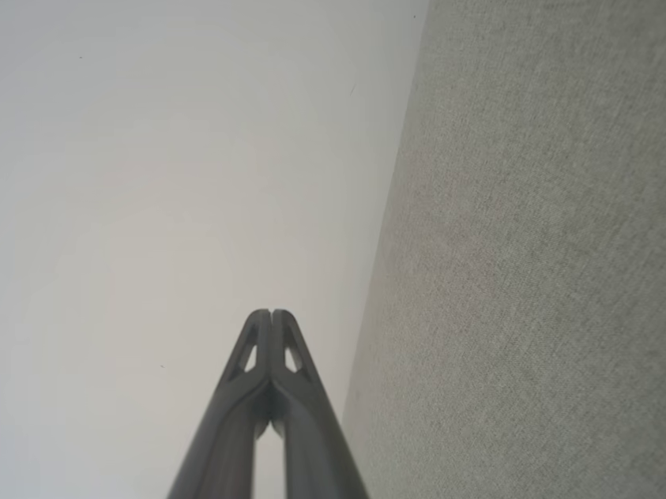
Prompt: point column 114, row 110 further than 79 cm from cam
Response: nope

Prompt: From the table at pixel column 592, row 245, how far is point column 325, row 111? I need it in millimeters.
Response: 392

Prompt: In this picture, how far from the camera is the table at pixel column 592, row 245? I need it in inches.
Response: 6.4

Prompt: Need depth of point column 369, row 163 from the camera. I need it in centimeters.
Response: 53.6

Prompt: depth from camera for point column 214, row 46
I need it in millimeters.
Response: 438

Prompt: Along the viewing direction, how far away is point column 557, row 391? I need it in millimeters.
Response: 179

